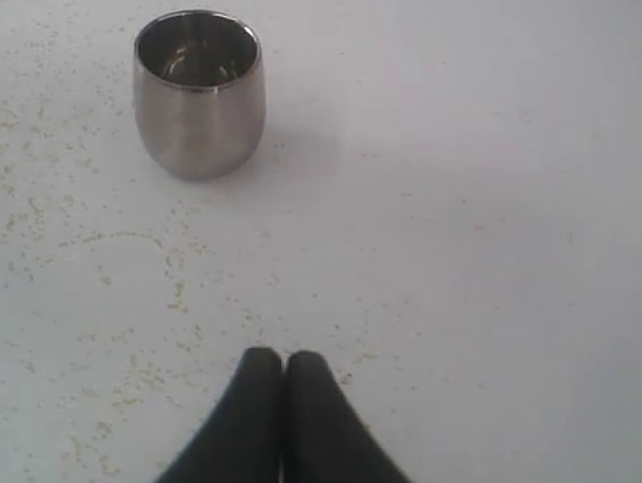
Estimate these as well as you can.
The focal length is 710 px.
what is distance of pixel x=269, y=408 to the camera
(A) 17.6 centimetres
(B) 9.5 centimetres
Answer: (B)
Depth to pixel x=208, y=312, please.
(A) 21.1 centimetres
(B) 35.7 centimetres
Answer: (B)
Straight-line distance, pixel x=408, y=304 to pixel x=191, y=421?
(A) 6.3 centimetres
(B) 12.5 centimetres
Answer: (B)
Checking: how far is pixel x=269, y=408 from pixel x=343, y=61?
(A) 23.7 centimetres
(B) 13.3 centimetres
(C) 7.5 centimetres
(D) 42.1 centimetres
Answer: (D)
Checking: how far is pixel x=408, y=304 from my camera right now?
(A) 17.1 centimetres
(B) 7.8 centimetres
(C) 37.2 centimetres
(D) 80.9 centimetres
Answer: (C)
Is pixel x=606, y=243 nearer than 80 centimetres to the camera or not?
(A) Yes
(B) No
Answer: (A)
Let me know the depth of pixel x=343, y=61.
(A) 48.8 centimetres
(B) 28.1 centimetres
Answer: (A)
